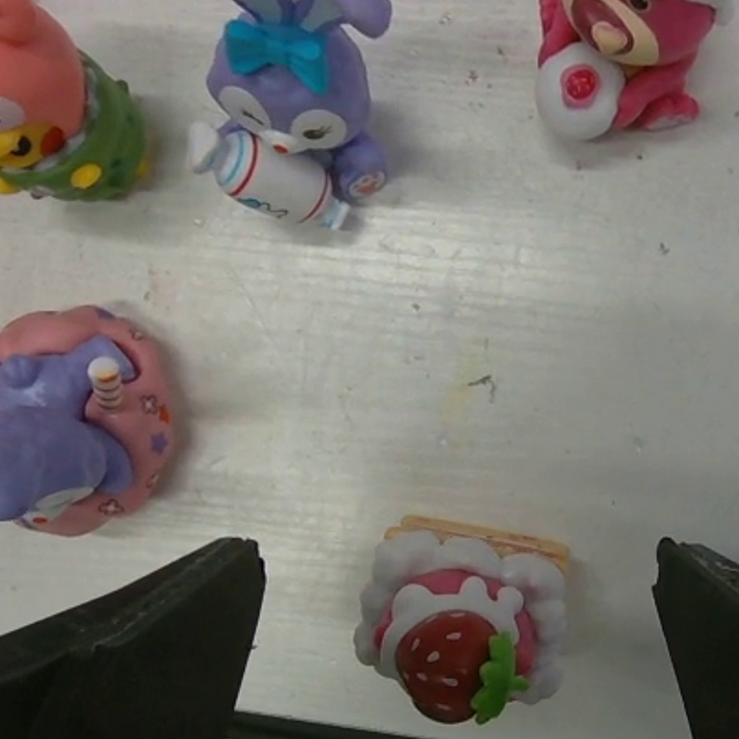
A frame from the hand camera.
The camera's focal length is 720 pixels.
What distance is the purple bunny @ (291, 108) from the robot's fingertips?
0.096 metres.
is it lined up with the pink bear @ (611, 63) within 0.04 metres or not
Reply YES or NO.
NO.
Are my finger tips less than 0.05 metres off from the pink strawberry-topped toy @ (461, 639)? Reply YES or NO.
YES.
how far forward must the claw go to be level with the pink bear @ (611, 63)
0.090 metres.
